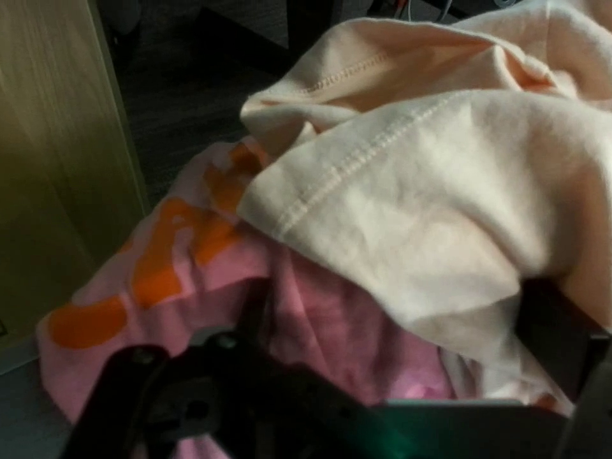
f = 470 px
The image puts the pink shirt at pixel (319, 305) at a depth of 15 cm.
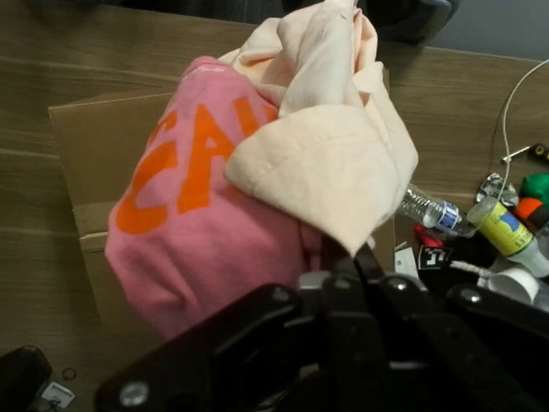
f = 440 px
The image puts the pink shirt at pixel (198, 227) at a depth of 16 cm.
